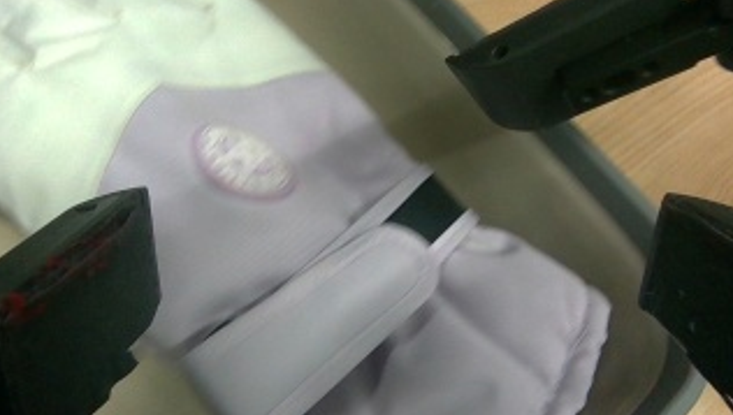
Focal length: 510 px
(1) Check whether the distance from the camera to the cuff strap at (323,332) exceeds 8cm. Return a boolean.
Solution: True
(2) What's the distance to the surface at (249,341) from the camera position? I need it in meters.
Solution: Depth: 0.12m.
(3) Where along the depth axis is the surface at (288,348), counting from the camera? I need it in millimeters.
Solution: 119mm from the camera.
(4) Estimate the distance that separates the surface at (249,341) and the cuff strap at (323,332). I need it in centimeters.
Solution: Close to 2cm.
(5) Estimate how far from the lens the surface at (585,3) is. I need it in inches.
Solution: Approximately 3in.
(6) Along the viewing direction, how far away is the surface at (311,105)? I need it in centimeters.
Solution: That's 17cm.
